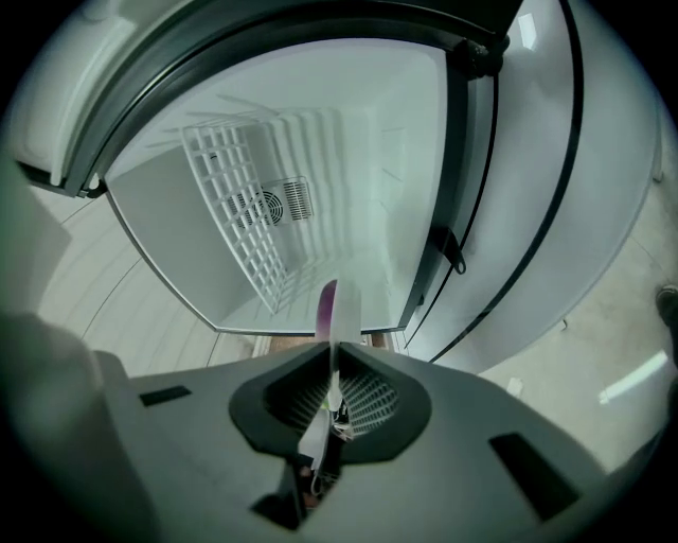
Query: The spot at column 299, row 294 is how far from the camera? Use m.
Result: 0.374 metres
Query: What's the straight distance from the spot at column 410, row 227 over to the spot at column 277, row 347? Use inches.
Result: 131.5 inches
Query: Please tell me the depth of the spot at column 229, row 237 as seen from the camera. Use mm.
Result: 208 millimetres
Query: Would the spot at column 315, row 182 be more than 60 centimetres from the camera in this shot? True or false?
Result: False
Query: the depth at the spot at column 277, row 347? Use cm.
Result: 283.3 centimetres
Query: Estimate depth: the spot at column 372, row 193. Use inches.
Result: 12.8 inches
